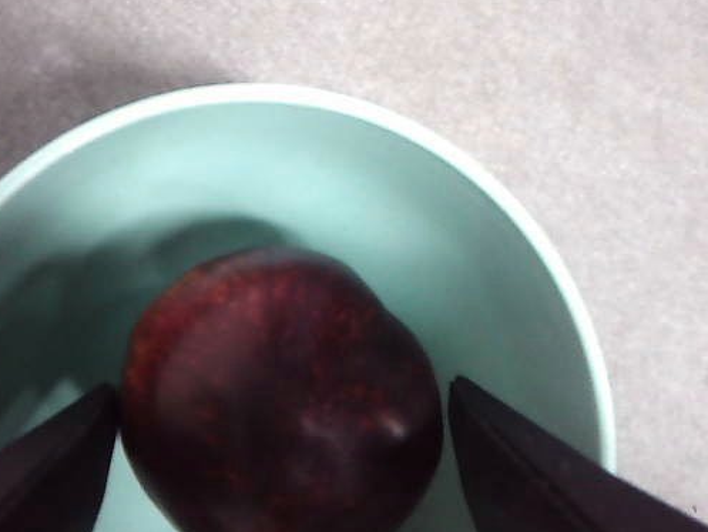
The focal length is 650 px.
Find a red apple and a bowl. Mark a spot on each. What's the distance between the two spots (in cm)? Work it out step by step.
Red apple: at (282, 424), depth ≈ 9.6 cm
Bowl: at (20, 313), depth ≈ 12.7 cm
Offset in the image plane ≈ 5.3 cm
Depth offset = 12.7 − 9.6 = 3.1 cm
Total distance = √(offset in the image plane² + depth offset²) = √(5.3² + 3.1²) = 6.1 cm
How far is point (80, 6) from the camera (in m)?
0.164
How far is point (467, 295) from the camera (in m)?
0.136
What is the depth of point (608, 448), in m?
0.113
